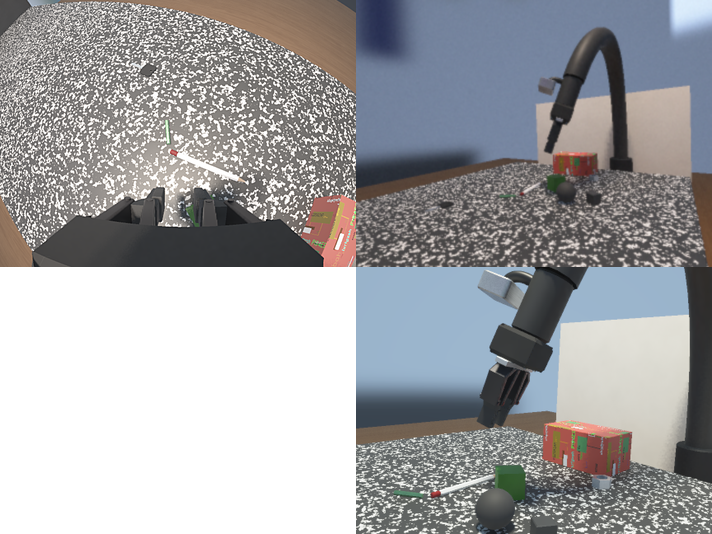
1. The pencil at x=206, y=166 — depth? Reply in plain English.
The pencil at x=206, y=166 sits about 24.3 centimeters away.
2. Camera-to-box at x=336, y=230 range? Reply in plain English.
Somewhere near 13.3 centimeters.
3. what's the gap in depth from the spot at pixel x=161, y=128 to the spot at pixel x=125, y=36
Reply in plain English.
9.9 centimeters farther.
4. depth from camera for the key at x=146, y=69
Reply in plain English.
32.3 centimeters.
